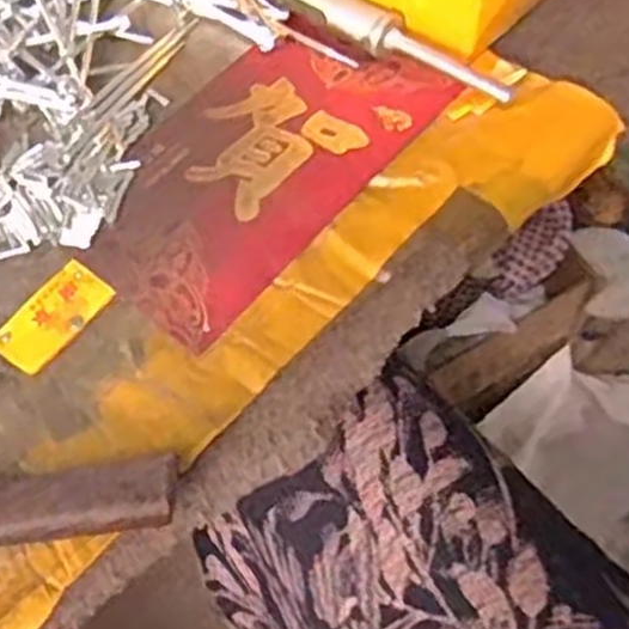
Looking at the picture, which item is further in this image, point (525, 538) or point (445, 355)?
point (445, 355)

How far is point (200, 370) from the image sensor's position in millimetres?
322

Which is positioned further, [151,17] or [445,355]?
[445,355]

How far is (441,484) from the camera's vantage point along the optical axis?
1.356 ft

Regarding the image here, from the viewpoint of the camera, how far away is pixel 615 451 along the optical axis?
86.2cm

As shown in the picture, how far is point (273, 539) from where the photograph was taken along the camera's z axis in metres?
0.425

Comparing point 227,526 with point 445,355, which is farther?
point 445,355

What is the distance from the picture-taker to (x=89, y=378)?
320 millimetres

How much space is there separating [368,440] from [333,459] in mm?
18

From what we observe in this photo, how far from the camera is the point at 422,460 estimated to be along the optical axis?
16.36 inches

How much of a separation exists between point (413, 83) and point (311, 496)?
183 millimetres

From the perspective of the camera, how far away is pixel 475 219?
35.6cm

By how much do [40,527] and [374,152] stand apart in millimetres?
193

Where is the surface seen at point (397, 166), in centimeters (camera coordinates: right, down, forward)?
(3.2, -5.9, 36.7)

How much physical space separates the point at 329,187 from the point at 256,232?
3.5cm

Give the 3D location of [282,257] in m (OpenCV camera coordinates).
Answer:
(-0.013, -0.022, 0.346)

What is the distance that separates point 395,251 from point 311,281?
0.108ft

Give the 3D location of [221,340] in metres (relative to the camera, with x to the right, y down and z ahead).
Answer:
(-0.034, 0.009, 0.329)

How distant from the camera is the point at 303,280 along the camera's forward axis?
341mm

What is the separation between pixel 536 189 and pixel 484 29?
6.8cm

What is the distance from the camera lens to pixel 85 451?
0.309m
